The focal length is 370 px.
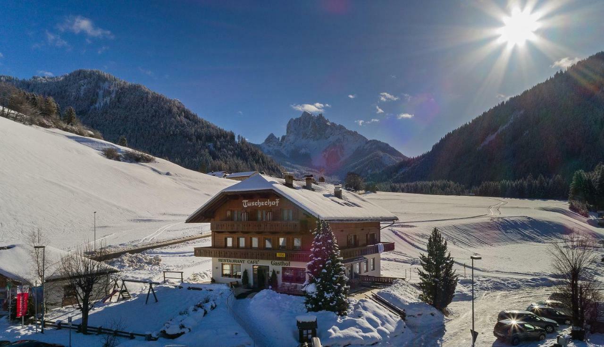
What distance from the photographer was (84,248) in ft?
152

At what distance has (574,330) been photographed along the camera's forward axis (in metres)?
23.5

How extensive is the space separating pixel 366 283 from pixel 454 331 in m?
10.3

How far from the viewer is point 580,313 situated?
79.0 feet

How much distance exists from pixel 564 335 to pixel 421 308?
32.4 ft

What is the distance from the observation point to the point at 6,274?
84.1 ft

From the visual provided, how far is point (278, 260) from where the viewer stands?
32.9m

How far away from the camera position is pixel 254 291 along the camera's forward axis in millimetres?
32781

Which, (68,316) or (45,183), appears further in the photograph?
(45,183)

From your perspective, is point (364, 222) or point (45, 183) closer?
point (364, 222)

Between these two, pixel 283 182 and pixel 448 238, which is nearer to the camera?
pixel 283 182

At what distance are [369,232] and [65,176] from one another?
221 ft

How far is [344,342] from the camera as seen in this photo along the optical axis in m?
22.4

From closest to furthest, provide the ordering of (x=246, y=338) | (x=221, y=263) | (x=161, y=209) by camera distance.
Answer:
1. (x=246, y=338)
2. (x=221, y=263)
3. (x=161, y=209)

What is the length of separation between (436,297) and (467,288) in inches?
488

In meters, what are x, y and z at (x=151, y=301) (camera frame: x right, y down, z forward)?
(-11.54, 9.85, 28.72)

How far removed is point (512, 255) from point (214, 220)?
47285 mm

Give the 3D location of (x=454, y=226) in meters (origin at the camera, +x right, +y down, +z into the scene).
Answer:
(29.71, 10.41, 73.06)

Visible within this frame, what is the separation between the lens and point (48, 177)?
239 ft

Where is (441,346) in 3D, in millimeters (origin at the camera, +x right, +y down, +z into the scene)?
(9231, 11395, 24688)

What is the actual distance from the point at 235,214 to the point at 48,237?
104 ft

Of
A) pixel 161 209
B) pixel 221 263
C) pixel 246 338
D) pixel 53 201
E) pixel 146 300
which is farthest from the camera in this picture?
pixel 161 209

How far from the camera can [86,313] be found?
22.8 m
